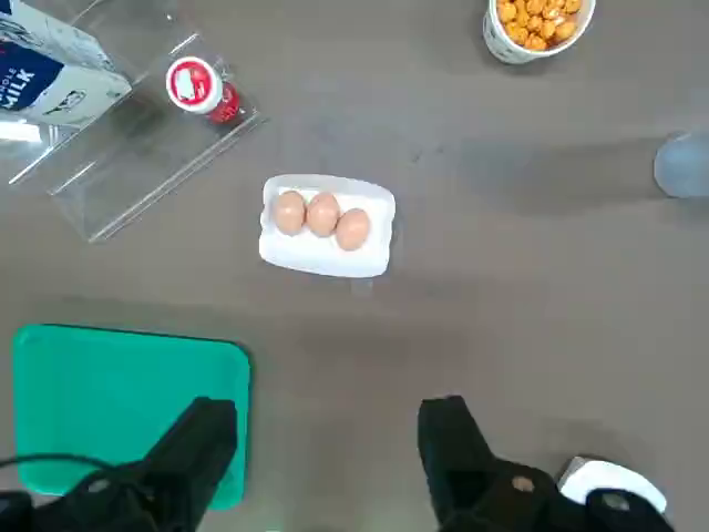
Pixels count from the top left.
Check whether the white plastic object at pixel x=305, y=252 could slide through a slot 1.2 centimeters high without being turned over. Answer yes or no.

no

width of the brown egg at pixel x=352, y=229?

5.3 centimeters

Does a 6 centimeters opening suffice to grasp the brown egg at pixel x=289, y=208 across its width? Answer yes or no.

yes

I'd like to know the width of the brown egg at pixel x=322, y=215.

4.3 centimeters

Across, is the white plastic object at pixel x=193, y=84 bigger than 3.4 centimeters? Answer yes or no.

yes

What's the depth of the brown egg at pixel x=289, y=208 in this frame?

54.1 centimeters

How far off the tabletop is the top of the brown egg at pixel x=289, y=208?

4.0 centimeters

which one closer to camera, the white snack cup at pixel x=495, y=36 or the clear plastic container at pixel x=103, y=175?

the white snack cup

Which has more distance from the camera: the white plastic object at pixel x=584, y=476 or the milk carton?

the white plastic object

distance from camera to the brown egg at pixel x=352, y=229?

54.9 centimeters

